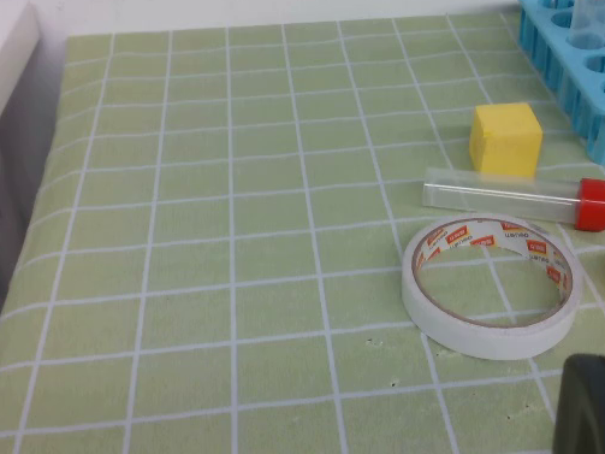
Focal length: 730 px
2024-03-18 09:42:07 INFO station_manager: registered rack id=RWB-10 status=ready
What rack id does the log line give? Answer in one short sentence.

The rack id is RWB-10.

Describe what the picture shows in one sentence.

A green surface marked with a white grid holds a roll of tape, a capped clear tube and a yellow block, with part of a blue rack with holes in the top corner.

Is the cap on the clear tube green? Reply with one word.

No.

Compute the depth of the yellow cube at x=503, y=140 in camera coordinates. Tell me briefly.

Roughly 45 cm from the viewpoint.

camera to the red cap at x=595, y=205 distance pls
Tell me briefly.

Roughly 41 cm.

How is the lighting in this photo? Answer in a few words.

Bright and fairly even.

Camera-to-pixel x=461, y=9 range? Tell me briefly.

I'd estimate 65 cm.

